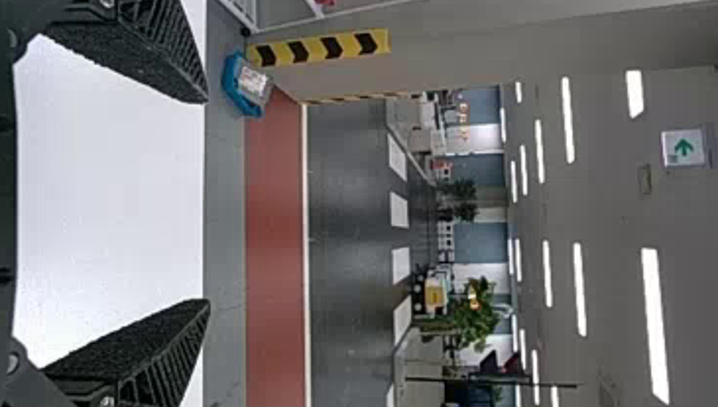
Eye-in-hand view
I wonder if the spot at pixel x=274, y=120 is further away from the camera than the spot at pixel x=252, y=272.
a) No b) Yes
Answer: b) Yes
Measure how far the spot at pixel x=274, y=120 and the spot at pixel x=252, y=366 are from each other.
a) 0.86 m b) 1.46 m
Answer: b) 1.46 m
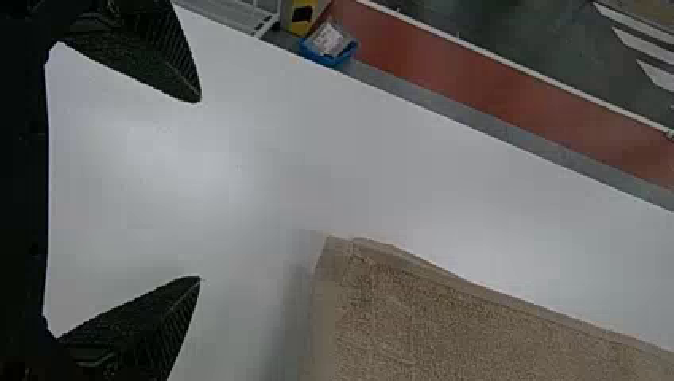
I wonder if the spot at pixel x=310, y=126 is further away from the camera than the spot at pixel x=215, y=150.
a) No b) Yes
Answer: b) Yes
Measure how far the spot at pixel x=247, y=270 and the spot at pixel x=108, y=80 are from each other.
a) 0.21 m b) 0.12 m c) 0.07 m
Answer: a) 0.21 m
